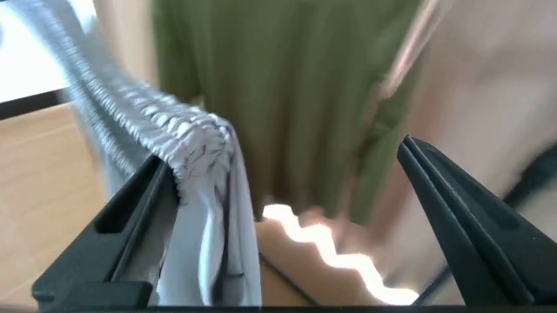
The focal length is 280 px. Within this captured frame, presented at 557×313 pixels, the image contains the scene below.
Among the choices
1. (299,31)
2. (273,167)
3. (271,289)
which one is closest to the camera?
(299,31)

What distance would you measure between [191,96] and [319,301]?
0.733 meters

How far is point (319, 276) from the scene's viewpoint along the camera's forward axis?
3.078 feet

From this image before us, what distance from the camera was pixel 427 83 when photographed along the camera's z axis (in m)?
0.598

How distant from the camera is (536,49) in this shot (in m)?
0.469

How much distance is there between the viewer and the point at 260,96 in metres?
0.520

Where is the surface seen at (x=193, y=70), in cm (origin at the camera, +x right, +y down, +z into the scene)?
(-14.4, -15.0, 49.4)

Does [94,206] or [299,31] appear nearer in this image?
[299,31]

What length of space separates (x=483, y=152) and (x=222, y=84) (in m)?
0.552

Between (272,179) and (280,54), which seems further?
(272,179)

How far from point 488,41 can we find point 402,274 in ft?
2.273

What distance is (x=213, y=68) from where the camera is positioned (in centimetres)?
47.2

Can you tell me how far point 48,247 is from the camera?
3.159 ft

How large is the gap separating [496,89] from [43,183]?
1516mm

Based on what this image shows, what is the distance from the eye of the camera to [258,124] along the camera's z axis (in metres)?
0.559

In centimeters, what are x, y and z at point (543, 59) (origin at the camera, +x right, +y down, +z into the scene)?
(44.4, -16.3, 47.0)

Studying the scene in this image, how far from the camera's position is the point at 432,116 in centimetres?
62.6

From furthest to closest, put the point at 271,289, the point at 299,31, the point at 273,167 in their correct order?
the point at 271,289 → the point at 273,167 → the point at 299,31

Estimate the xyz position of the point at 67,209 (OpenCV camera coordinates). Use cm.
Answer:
(-79.7, 19.8, 107.9)

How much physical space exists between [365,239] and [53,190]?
1.210m

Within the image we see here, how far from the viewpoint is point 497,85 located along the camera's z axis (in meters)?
0.525

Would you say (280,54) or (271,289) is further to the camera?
(271,289)

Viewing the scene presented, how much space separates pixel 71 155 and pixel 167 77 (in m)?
1.101
